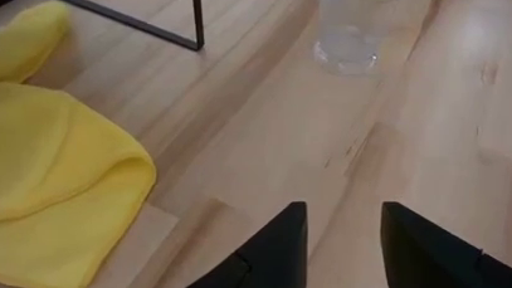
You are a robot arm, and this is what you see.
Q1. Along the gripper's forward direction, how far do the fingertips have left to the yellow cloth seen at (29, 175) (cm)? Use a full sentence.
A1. The forward distance from the fingertips along the gripper's pointing direction to the yellow cloth seen at (29, 175) is 14.7 centimeters.

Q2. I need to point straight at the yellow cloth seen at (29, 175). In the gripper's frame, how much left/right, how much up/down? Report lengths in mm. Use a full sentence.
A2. The sideways and vertical offset from the gripper's axis to the yellow cloth seen at (29, 175) is 195 millimeters left and 48 millimeters down.

